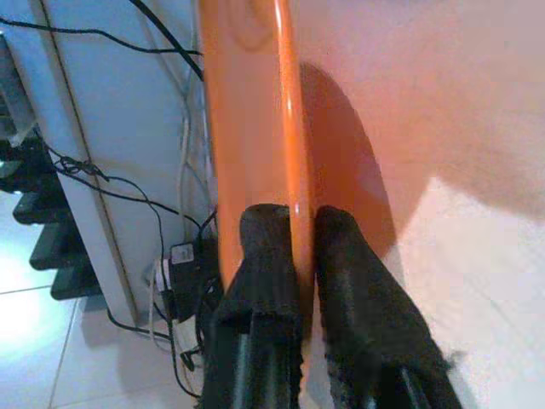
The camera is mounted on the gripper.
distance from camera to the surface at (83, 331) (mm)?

698 millimeters

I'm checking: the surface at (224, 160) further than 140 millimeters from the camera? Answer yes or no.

Yes

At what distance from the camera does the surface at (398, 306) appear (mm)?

63 millimeters

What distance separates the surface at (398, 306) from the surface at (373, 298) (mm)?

5 millimeters

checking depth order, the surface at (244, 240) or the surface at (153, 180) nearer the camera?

The surface at (244, 240)

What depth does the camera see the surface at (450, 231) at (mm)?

99 millimeters

